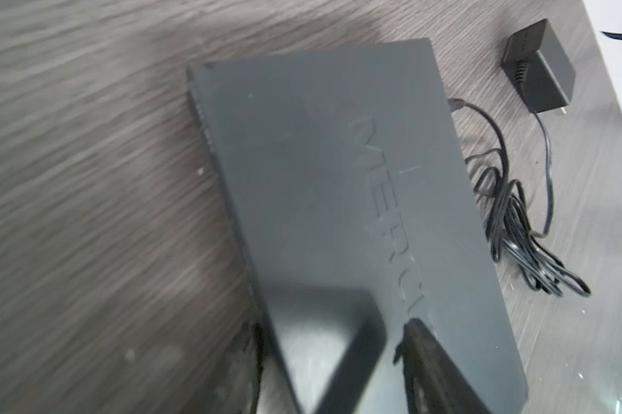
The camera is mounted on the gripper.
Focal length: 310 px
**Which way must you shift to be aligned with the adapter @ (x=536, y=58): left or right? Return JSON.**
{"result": "right"}

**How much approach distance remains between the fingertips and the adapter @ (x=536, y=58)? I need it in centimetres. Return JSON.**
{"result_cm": 14.7}

